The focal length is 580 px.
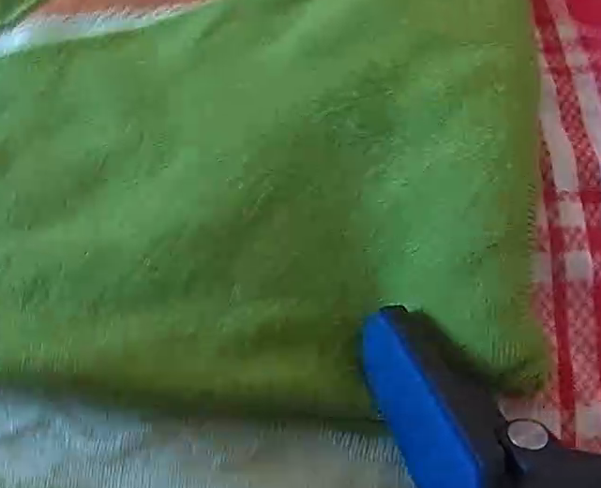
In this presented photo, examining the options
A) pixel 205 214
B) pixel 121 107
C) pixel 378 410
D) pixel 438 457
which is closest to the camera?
pixel 438 457

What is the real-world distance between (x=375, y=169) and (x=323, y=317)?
0.123ft

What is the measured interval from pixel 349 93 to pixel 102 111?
0.073 m

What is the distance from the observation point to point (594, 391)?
0.113 metres

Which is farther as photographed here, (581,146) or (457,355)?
(581,146)

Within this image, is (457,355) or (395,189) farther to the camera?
(395,189)

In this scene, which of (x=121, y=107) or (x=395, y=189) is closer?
(x=395, y=189)

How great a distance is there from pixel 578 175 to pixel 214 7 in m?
0.125

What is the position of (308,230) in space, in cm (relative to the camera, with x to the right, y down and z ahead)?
(0.2, -0.3, 12.6)

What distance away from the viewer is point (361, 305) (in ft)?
0.382

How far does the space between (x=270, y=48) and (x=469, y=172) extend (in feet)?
0.236

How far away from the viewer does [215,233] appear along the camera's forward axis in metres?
0.125

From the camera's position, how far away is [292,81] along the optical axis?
5.98 inches

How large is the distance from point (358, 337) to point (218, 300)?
1.17 inches

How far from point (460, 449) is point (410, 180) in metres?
0.067

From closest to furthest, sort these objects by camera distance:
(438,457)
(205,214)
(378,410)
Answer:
(438,457)
(378,410)
(205,214)

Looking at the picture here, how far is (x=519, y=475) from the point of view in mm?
72

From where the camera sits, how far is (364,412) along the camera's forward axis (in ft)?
0.355

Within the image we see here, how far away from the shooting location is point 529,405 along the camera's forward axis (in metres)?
0.114

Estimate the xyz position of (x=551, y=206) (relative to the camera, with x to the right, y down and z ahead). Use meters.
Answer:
(0.065, -0.007, 0.138)

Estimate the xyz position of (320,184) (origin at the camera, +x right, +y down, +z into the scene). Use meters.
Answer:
(0.005, -0.013, 0.131)

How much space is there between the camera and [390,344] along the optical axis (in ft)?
0.329

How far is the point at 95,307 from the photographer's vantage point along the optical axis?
11.8cm
